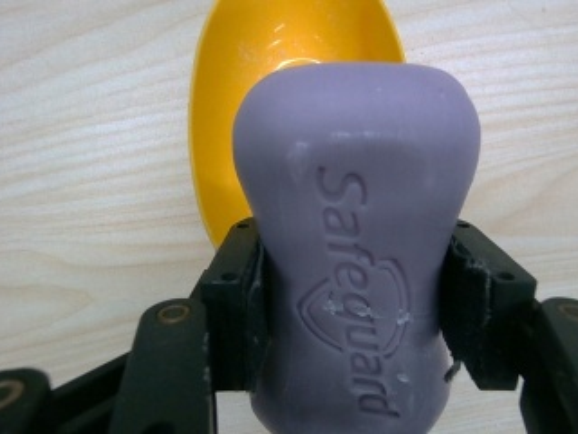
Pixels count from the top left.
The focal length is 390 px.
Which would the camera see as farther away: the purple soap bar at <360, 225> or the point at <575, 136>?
Probably the point at <575, 136>.
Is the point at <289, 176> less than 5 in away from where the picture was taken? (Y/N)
Y.
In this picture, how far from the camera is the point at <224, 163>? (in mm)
About 142 mm.
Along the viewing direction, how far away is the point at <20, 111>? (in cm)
Approximately 19.1 cm.
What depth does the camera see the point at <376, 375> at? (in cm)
That's 7.2 cm.
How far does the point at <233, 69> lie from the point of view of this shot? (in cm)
About 13.9 cm from the camera.
